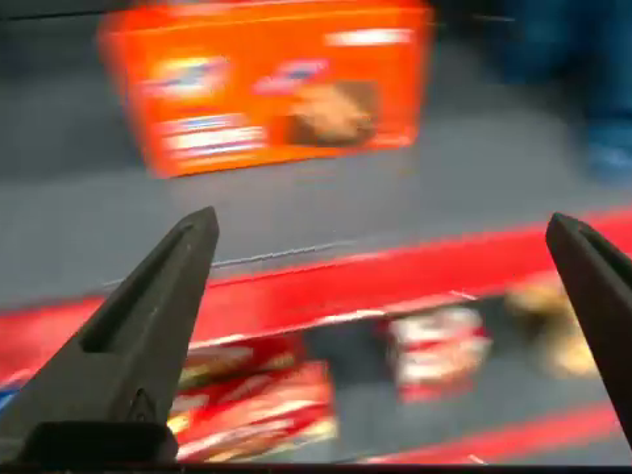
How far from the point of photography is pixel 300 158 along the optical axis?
320 mm

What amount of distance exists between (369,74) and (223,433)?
0.416 metres

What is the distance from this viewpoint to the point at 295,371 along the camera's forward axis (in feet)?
1.735

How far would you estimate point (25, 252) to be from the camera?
10.90 inches

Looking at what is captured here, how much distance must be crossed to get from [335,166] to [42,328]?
0.204 meters

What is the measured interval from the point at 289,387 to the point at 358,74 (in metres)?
0.373

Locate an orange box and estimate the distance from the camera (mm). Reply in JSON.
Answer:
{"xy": [270, 79], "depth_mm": 277}

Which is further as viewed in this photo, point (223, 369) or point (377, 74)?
point (223, 369)

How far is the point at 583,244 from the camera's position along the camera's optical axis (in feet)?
0.327

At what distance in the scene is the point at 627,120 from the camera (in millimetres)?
274

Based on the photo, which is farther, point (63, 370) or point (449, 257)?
point (449, 257)

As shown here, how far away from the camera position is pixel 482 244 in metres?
0.262

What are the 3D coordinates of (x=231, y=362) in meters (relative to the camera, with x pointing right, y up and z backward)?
(-0.108, -0.162, -0.567)

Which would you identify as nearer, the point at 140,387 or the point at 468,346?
the point at 140,387

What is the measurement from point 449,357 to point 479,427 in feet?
0.433

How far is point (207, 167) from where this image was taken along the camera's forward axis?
316 mm

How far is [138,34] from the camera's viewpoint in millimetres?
250

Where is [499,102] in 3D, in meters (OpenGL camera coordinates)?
(0.160, 0.118, -0.361)
